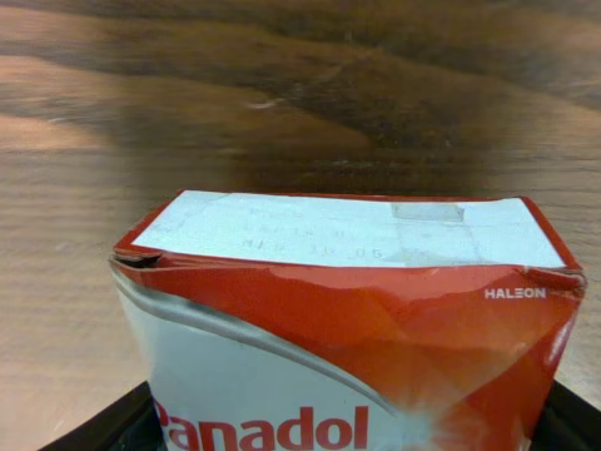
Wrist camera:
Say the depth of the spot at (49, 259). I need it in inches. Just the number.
4.5

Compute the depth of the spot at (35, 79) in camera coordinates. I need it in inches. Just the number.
3.8

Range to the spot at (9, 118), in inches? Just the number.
3.9

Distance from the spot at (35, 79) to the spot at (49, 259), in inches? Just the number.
1.8

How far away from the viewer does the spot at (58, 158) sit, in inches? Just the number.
4.0

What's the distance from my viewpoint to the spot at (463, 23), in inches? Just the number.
3.3

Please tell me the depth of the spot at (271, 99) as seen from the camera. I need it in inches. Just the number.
3.6

